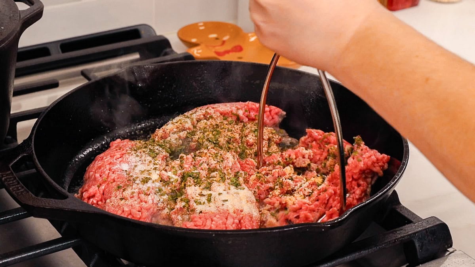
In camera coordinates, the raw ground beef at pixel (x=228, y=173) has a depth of 77.2 cm.
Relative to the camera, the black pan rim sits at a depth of 60.0 cm.
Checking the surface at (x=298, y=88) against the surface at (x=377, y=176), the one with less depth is the surface at (x=377, y=176).
